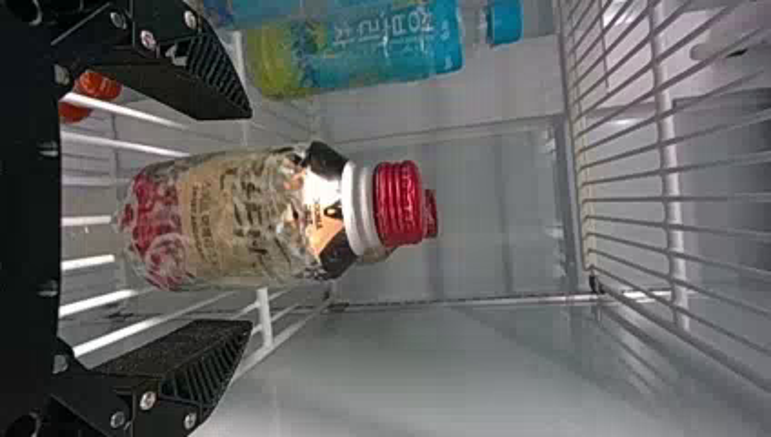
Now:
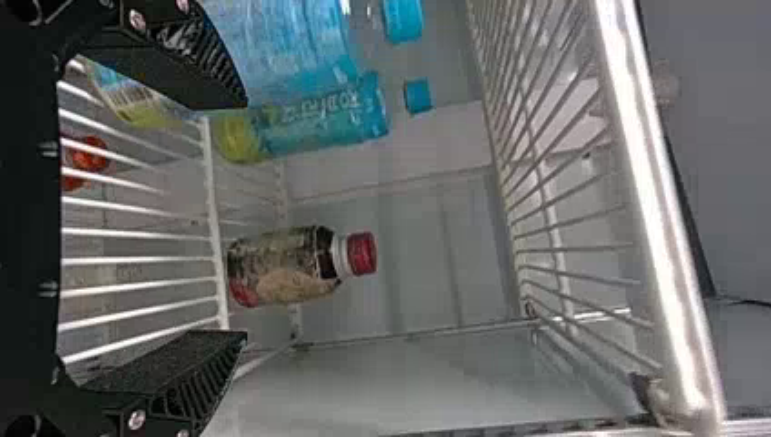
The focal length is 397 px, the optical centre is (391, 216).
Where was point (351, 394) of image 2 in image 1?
[419, 383]
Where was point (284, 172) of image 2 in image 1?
[321, 112]
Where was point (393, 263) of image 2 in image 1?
[440, 220]
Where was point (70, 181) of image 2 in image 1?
[74, 112]
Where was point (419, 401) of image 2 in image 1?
[514, 406]
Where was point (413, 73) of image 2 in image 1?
out of view
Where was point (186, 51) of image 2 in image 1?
moved
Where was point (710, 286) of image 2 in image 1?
out of view
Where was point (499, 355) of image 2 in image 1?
[581, 341]
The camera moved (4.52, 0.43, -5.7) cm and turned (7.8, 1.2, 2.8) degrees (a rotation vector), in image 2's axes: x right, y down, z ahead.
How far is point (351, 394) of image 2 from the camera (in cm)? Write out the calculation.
Same point in image 1: (419, 383)
Lens distortion: small
With the camera's turn undone = (419, 383) rotated by (-7.8, -1.2, -2.8) degrees = (422, 449)
Parallax in x = 422 - 351 = 71 px
Pixels from centre = 422 - 391 = 31 px
Depth = (focal length * move right - pixels from centre * move ahead) / parallax = (397 * 4.52 - 31 * (-5.7)) / 71 = (1794.44 - (-176.7)) / 71 = 1971.14 / 71 = 27.8 cm
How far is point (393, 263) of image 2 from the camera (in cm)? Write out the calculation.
Same point in image 1: (440, 220)
Lens distortion: small
With the camera's turn undone = (440, 220) rotated by (-7.8, -1.2, -2.8) degrees = (433, 272)
Parallax in x = 433 - 393 = 40 px
Pixels from centre = 433 - 391 = 42 px
Depth = (focal length * move right - pixels from centre * move ahead) / parallax = (397 * 4.52 - 42 * (-5.7)) / 40 = (1794.44 - (-239.4)) / 40 = 2033.84 / 40 = 50.8 cm
